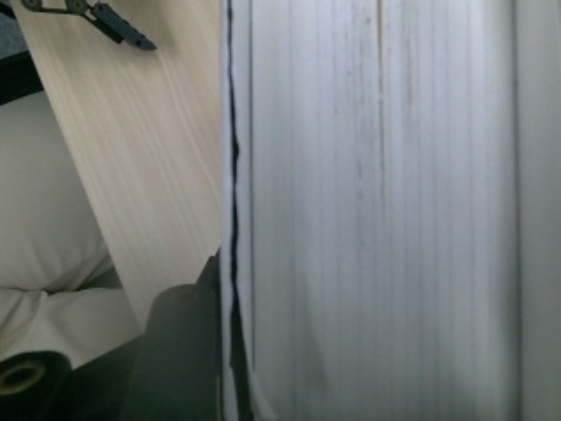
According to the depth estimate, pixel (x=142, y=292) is 10.5 inches from the camera.
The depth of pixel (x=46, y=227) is 15.0 inches.
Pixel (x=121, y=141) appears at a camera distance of 10.7 inches.
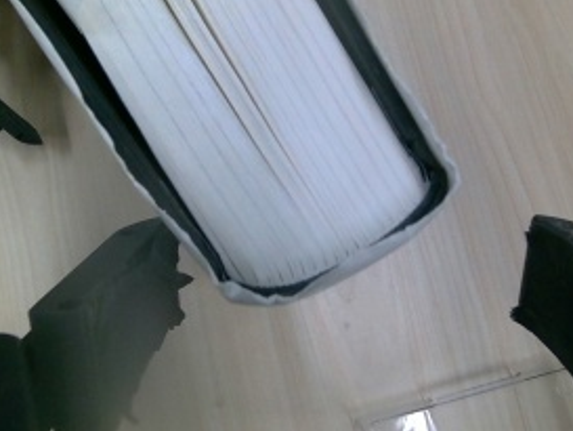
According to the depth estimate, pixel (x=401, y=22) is 11.9 inches from the camera.
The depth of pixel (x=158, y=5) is 4.0 inches.
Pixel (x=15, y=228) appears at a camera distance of 10.9 inches.
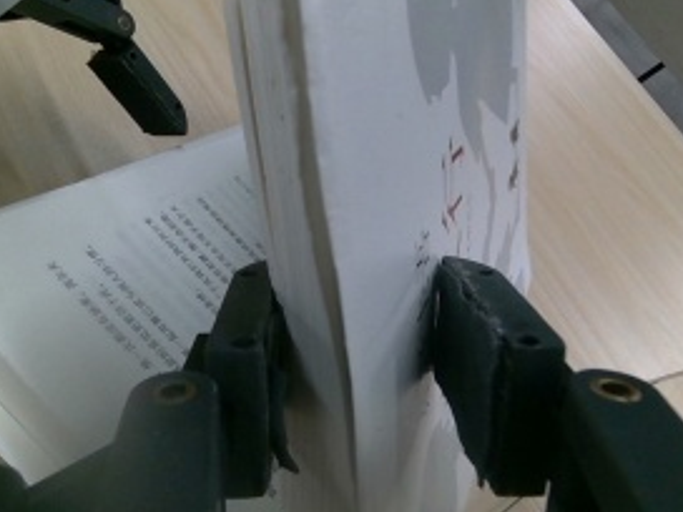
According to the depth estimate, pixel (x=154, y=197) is 7.3 inches from the camera.
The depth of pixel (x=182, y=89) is 11.3 inches.
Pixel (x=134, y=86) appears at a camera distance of 8.2 inches.
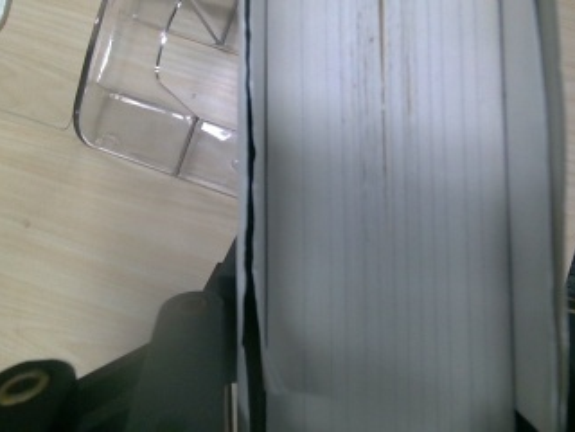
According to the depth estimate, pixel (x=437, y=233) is 2.4 inches from the camera.
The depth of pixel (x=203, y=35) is 11.7 inches.
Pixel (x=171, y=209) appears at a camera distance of 11.8 inches.
